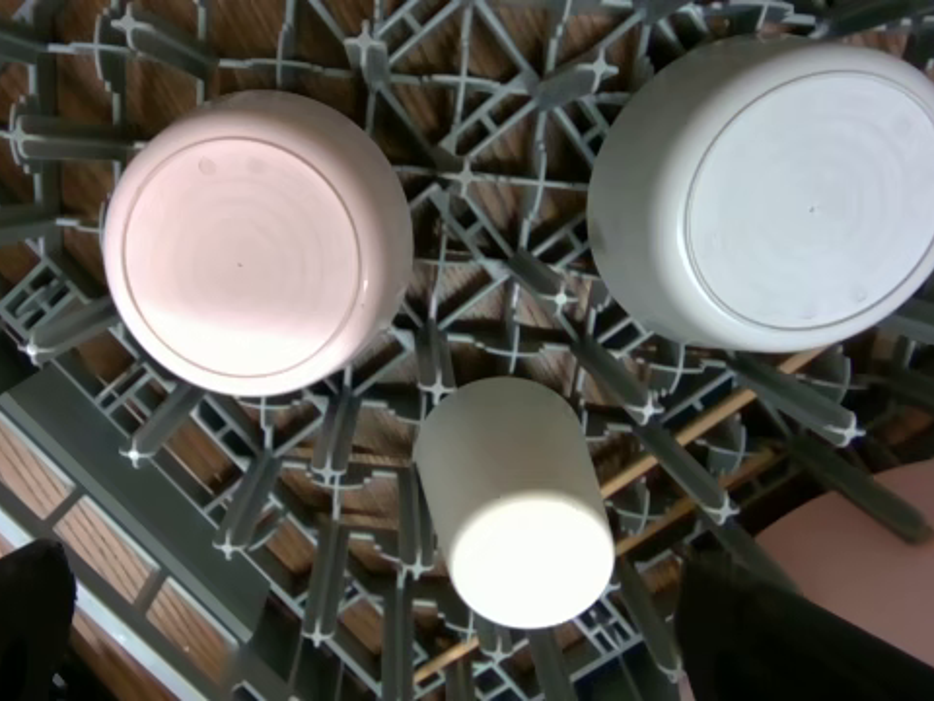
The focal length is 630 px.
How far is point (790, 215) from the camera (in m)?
0.201
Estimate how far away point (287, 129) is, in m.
0.200
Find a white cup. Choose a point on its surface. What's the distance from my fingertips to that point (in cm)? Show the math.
Where the fingertips would meet: at (371, 575), depth ≈ 9.5 cm
White cup: at (506, 474), depth ≈ 21.6 cm
Ahead = object depth - fingertip depth = 21.6 - 9.5 = 12.1 cm
Right of the fingertips ≈ 4.5 cm
Down from the fingertips ≈ 0.8 cm
Distance = √(ahead² + right² + down²) = √(12.1² + 4.5² + 0.8²) = 12.9 cm
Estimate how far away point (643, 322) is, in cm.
25.5
